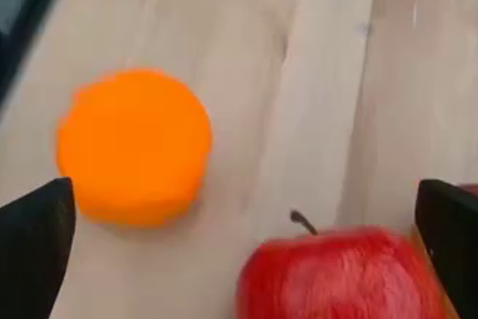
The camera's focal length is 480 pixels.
**Question:** left/right + up/down from the gripper's centerline to the red apple near (337, 288)
**Answer:** Right: 3 cm; down: 6 cm

**Question:** Depth estimate for the red apple near (337, 288), please.
**Answer:** Approximately 16 cm

